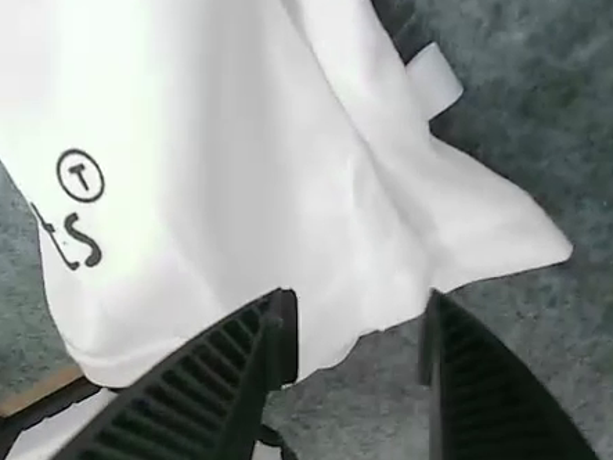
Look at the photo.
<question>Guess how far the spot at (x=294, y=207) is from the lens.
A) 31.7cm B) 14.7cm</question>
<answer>B</answer>
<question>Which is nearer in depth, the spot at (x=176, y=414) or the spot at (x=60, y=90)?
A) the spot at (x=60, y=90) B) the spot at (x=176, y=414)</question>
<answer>B</answer>
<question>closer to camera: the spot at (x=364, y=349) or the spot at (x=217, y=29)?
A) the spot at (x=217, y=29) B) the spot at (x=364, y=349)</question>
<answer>A</answer>
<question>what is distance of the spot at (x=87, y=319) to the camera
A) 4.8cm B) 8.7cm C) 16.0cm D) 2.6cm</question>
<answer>C</answer>
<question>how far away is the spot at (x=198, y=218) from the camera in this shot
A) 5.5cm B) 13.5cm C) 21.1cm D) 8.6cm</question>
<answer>B</answer>
